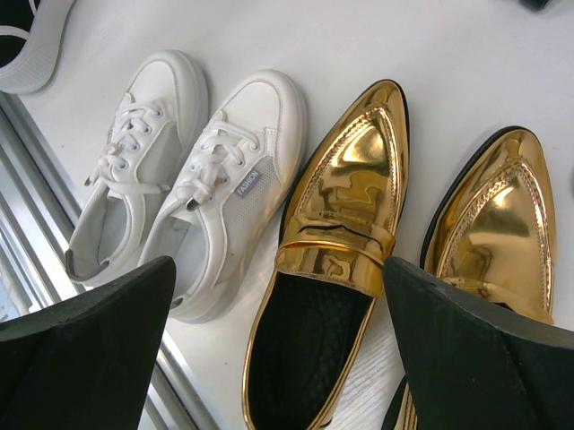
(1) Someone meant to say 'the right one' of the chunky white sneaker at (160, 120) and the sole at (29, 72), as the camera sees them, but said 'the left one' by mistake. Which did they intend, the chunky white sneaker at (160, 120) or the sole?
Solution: The chunky white sneaker.
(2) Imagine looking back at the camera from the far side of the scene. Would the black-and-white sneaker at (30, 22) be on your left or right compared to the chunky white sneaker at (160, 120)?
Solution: Right.
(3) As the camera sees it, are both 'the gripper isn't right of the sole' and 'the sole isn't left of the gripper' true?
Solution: No.
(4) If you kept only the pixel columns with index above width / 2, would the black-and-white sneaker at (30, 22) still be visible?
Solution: No.
